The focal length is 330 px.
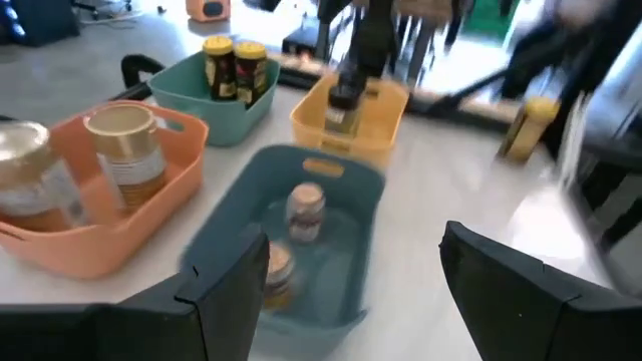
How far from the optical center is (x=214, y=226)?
0.919 feet

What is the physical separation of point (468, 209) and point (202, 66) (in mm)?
491

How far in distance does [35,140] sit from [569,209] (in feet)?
2.093

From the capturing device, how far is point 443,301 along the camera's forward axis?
0.328m

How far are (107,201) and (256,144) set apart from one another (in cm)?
21.3

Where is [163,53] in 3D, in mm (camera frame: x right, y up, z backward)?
(-1468, 1186, -2937)

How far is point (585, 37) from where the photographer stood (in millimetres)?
492

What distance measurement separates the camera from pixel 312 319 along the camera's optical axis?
0.292m

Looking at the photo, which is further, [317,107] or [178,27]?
[178,27]

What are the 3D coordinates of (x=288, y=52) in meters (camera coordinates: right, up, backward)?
(-0.240, 0.880, -2.175)

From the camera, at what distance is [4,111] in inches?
76.47

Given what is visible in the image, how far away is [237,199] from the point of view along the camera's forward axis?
1.040 feet

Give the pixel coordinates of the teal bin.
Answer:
(173, 92)

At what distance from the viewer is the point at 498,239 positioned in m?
0.408

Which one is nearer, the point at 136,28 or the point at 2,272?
the point at 2,272

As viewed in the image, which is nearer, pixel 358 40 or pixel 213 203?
pixel 213 203

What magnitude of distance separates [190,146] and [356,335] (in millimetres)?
294

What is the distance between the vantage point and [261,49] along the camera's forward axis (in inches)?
20.47
